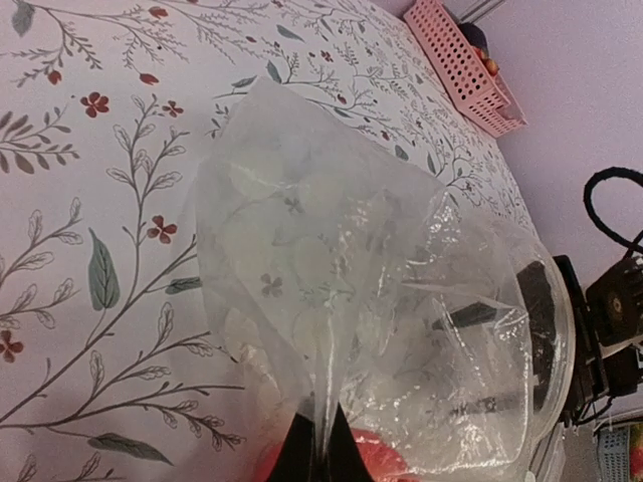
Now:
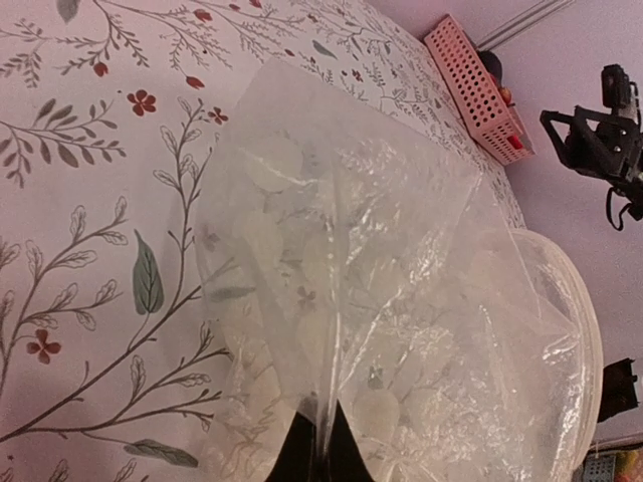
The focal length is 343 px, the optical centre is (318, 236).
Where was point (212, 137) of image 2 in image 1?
[167, 130]
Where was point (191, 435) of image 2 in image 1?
[153, 428]
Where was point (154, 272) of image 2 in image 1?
[109, 268]
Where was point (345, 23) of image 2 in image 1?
[313, 5]
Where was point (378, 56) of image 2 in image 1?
[351, 36]
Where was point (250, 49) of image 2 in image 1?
[208, 40]
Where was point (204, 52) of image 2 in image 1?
[159, 48]
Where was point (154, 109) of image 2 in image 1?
[107, 110]
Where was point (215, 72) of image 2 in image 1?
[170, 66]
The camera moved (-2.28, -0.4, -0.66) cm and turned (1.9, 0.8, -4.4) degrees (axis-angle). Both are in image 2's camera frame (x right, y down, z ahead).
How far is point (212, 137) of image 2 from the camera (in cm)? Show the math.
Match in image 1: (167, 130)
Lens distortion: too large to triangulate
Depth by eye: about 17.5 cm
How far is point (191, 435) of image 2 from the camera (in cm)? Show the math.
Match in image 1: (153, 428)
Lens distortion: too large to triangulate
Depth by eye: about 11.5 cm
